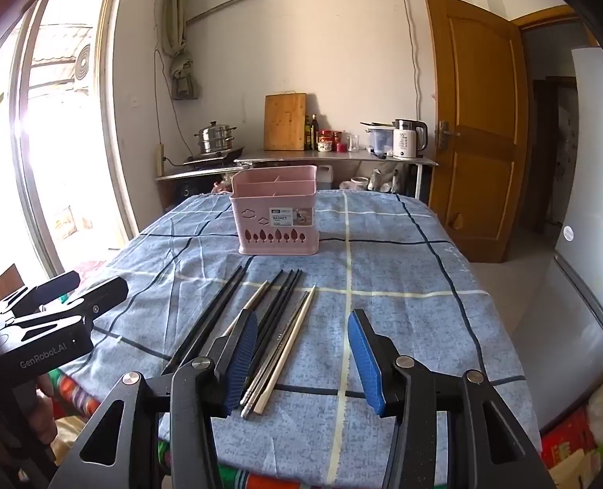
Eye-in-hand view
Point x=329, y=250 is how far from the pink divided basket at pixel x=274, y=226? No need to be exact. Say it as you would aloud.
eleven centimetres
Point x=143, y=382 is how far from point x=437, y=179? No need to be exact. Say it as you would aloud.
one hundred sixty-five centimetres
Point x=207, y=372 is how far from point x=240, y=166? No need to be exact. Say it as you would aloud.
one hundred forty-seven centimetres
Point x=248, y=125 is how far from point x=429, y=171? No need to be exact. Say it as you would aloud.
one hundred thirty-six centimetres
